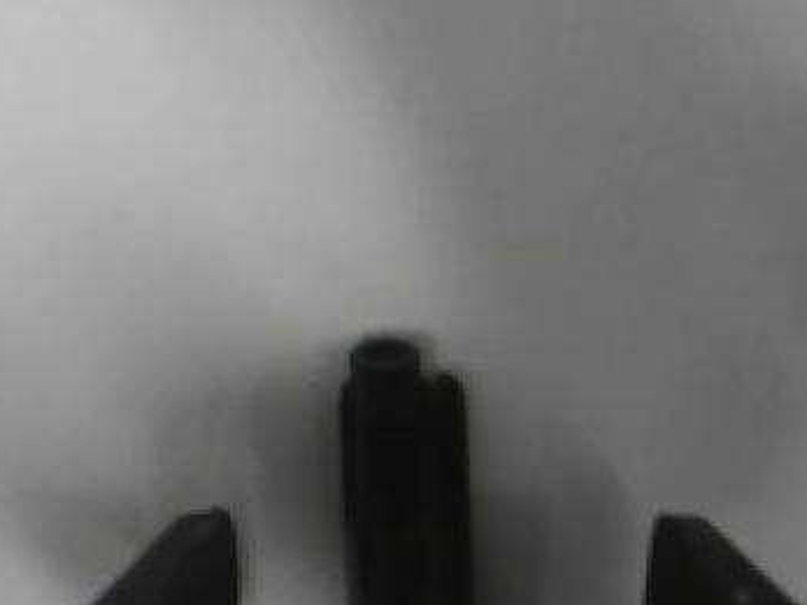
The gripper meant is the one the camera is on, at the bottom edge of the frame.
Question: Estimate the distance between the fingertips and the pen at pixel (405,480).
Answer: 0.5 in

